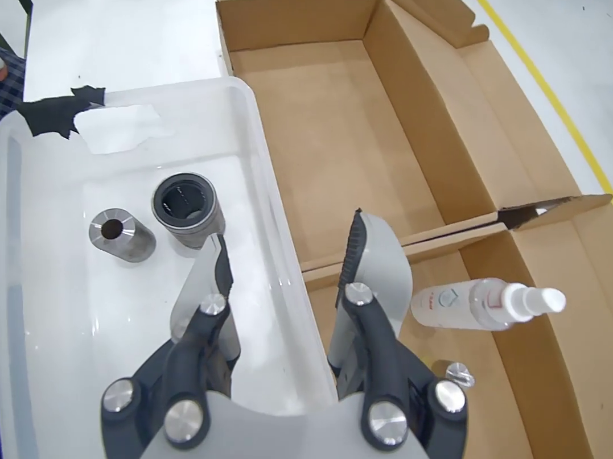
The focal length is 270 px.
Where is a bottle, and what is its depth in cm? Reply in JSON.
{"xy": [493, 305], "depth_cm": 18.7}
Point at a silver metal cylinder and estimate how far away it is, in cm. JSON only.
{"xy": [118, 234], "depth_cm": 23.9}
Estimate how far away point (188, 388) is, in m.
0.06
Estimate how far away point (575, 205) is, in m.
0.26
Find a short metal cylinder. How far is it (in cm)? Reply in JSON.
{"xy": [186, 207], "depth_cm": 25.9}
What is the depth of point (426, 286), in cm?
29.7
